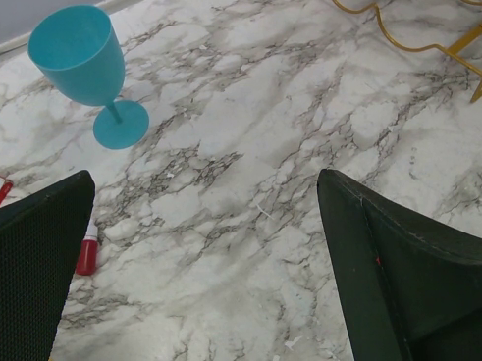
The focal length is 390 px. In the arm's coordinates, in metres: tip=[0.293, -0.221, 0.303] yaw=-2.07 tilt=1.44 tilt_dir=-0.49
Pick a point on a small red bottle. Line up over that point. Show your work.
Small red bottle: at (86, 263)
Going straight down, the gripper lands at: (238, 298)
Gap right in the picture ~ -0.158 m
Gap up in the picture ~ 0.035 m
Picture right, in the arm's axes = (cos(yaw), sin(yaw)) = (cos(-2.07), sin(-2.07)) = (-0.479, -0.878)
Picture up, in the arm's axes = (-sin(yaw), cos(yaw)) = (0.878, -0.479)
Move = gap right * picture right + gap up * picture up = -0.158 * (-0.479, -0.878) + 0.035 * (0.878, -0.479) = (0.106, 0.122) m
Target = tip + move = (0.293, -0.221) + (0.106, 0.122) = (0.399, -0.099) m
Distance to move = sqrt(0.106**2 + 0.122**2) = 0.162 m
Lined up to begin with (within 0.02 m)? 0.162 >= 0.02, so no
